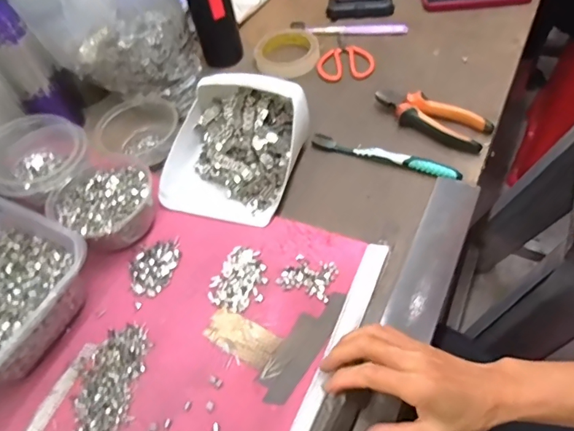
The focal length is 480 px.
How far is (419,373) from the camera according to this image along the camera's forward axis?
0.38m

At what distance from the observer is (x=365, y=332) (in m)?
0.42

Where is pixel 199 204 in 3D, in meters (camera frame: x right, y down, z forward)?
(-0.104, -0.013, 0.570)

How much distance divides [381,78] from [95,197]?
422 mm

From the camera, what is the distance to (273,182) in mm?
553

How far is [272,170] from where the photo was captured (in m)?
0.56

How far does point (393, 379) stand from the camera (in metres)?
0.38

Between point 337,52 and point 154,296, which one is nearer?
point 154,296

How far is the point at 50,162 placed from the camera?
60.1 centimetres

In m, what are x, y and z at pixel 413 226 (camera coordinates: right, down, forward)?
(0.139, 0.012, 0.524)

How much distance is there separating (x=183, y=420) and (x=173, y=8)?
0.51 meters

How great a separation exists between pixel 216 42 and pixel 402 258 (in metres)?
0.44

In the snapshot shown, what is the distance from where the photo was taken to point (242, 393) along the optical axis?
435mm

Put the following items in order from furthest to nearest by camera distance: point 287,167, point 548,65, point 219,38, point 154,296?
point 548,65 → point 219,38 → point 287,167 → point 154,296

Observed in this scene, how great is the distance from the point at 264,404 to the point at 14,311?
252 mm

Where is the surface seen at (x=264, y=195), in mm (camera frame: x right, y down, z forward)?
(-25, -23, 551)

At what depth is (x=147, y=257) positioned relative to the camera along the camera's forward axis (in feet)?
1.74

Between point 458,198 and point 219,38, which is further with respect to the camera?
point 219,38

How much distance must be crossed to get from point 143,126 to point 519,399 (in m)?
0.55

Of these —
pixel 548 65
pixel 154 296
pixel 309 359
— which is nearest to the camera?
pixel 309 359

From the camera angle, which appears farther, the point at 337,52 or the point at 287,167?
the point at 337,52

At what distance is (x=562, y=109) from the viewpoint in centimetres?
123.1

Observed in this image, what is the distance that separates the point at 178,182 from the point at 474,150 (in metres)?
0.36
